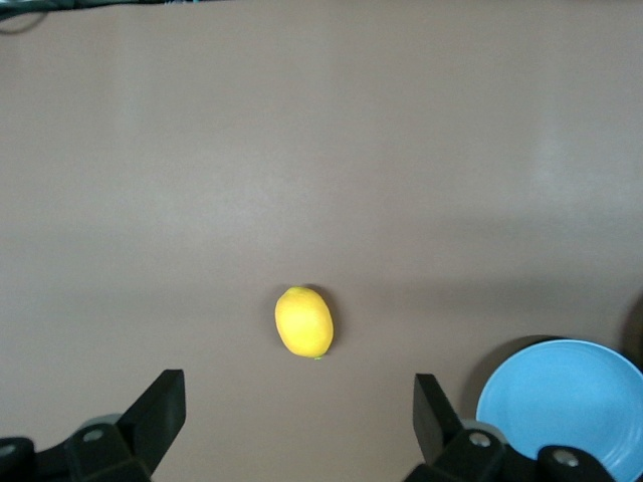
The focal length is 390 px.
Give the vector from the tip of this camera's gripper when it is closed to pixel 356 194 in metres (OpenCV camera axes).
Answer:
(0.049, -0.124, 0.309)

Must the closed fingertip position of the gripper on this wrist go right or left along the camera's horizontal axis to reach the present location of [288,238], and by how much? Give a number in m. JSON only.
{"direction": "left", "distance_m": 0.034}

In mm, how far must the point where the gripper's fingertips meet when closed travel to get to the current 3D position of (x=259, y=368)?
361

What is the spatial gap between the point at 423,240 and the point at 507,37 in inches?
9.86

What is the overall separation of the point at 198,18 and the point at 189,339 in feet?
1.333

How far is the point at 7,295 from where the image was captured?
53.3 cm

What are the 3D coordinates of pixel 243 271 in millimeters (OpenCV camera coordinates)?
(-103, 33, 496)

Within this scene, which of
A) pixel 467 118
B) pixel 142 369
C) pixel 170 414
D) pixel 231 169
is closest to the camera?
pixel 170 414

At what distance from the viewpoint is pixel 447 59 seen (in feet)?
1.476

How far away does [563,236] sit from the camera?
45.2cm

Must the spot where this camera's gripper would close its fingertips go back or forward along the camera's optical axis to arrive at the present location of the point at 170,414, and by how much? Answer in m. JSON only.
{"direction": "back", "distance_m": 0.029}

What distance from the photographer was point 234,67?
47.6 cm

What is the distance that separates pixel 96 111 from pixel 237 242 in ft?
0.819

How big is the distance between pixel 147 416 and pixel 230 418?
44.0cm

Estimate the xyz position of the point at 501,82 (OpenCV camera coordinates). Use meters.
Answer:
(0.204, -0.188, 0.446)

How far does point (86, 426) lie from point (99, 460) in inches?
0.63

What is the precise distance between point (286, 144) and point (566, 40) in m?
0.339

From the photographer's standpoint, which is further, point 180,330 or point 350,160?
point 180,330

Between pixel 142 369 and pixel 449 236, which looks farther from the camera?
pixel 142 369

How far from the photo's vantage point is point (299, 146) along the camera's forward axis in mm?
475

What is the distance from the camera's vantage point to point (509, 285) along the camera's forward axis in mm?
463

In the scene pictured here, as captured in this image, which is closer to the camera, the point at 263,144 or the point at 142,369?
the point at 263,144

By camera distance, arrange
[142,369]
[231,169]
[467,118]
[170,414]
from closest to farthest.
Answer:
1. [170,414]
2. [467,118]
3. [231,169]
4. [142,369]

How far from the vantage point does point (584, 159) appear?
443mm

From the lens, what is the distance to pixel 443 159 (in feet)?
1.506

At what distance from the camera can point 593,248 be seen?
45.0cm

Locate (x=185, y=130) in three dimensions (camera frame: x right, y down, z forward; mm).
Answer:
(-175, -145, 488)
